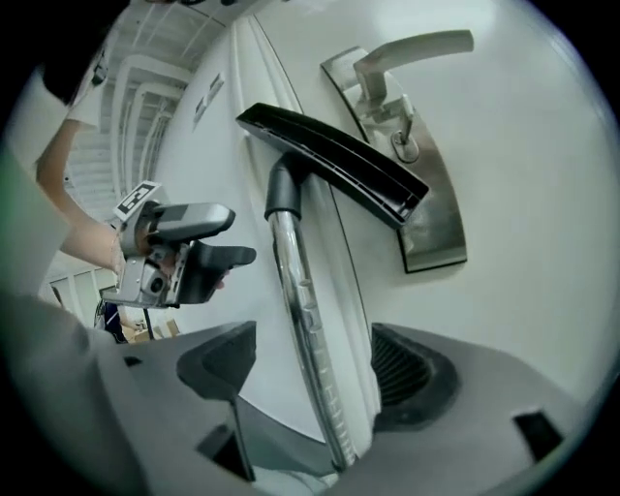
At what distance from the camera does the point at [407, 258] appear?
138 mm
Roughly how far is the point at [238, 194] from the point at [201, 232] in the actual scene?
193 mm
At which pixel can you see a black nozzle, and how far away, in millimetres? Not visible? Then just say 'None'.
[335, 161], 129 mm
How far off is the chrome vacuum wand @ [300, 310] from the point at [361, 157]? Not visible? Then just say 'None'.
146 mm
